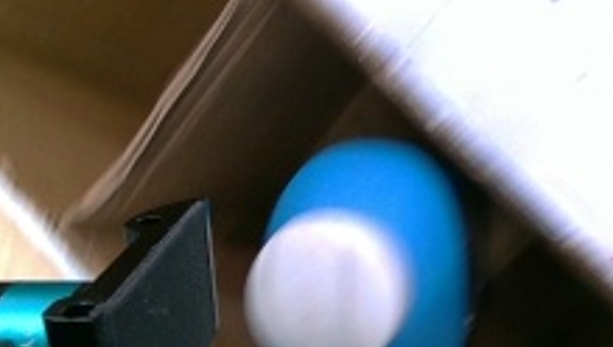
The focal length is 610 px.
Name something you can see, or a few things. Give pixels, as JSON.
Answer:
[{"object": "bottle", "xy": [382, 337]}]

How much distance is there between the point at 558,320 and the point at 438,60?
0.149 m

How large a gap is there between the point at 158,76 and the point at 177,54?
0.016 meters

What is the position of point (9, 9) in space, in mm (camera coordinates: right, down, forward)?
(-111, -61, 249)

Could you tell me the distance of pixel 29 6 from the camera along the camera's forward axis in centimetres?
25.4

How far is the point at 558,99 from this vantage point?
0.955ft

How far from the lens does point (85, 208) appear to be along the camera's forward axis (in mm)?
176

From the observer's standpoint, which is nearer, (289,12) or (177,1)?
(289,12)

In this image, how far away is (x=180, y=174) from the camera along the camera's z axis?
20.9 centimetres

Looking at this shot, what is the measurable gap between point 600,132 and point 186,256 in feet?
0.817

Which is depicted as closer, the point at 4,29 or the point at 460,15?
the point at 4,29

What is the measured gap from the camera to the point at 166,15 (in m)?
0.316

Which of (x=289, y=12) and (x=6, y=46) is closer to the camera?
(x=289, y=12)

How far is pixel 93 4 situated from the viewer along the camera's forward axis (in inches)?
10.92

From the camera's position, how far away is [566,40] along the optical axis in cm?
29.1

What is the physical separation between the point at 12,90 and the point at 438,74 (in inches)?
7.48

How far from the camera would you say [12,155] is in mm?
200

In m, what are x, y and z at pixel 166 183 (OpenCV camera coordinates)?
(-0.045, 0.004, 0.205)
